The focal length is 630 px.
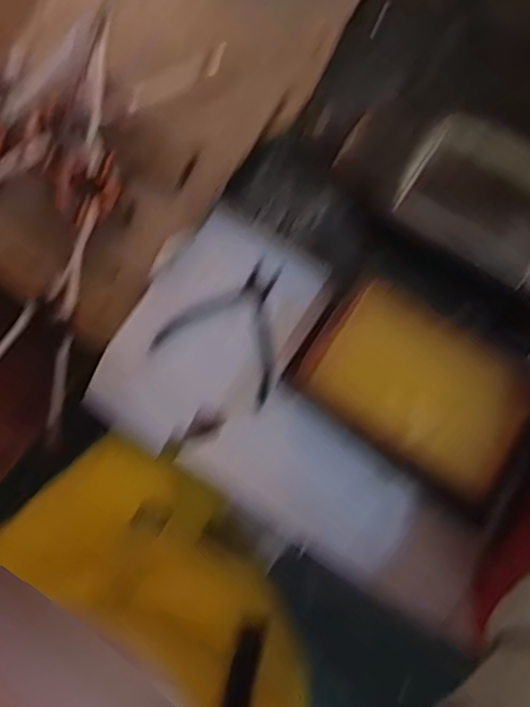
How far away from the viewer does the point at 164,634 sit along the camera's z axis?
0.553m

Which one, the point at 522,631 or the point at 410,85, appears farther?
the point at 410,85

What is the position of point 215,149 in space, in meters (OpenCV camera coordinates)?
(-0.057, -0.233, 0.710)

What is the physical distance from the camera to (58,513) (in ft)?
1.968

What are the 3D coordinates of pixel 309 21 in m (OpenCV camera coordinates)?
(0.051, -0.388, 0.723)

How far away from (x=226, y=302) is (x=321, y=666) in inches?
40.04

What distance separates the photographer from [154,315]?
63.8 cm

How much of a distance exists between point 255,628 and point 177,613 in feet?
0.229

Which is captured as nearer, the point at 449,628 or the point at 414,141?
the point at 449,628

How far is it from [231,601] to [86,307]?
0.325 metres

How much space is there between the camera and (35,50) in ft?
2.313

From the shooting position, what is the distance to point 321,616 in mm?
1431

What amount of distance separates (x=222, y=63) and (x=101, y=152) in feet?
0.694

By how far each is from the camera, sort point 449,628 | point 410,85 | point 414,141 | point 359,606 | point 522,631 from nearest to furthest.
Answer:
1. point 522,631
2. point 449,628
3. point 414,141
4. point 410,85
5. point 359,606

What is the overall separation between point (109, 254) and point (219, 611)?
378 millimetres

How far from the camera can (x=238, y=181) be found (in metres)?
0.682

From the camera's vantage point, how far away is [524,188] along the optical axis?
59.6 centimetres

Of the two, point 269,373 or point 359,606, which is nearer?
point 269,373

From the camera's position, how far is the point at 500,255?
607 mm

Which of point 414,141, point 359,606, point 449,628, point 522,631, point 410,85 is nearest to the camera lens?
point 522,631

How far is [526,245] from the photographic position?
59.5 centimetres

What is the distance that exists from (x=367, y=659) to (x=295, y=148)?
3.329ft

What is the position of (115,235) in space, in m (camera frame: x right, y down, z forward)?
(-0.167, -0.132, 0.692)
